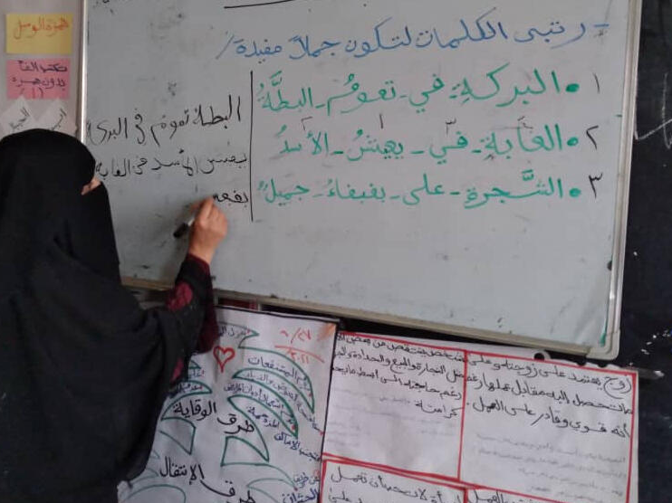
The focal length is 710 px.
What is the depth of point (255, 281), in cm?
160.0
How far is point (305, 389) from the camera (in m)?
1.576
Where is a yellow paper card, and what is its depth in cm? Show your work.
Position in the image: (38, 33)
Edge pixels: (5, 33), (72, 32)
Size in the image = √((72 - 5)² + (33 - 32)²) = 67 px
Physical size ≈ 17.7 cm
Distance from the camera = focal length · physical size / size in the image = 710 · 17.7 / 67 = 187.6 cm
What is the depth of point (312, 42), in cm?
151.2
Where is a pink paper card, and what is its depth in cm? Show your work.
Position in the image: (38, 78)
Edge pixels: (6, 79), (69, 78)
Size in the image = √((69 - 6)² + (79 - 78)²) = 63 px
Physical size ≈ 16.8 cm
Distance from the camera = focal length · physical size / size in the image = 710 · 16.8 / 63 = 189.3 cm
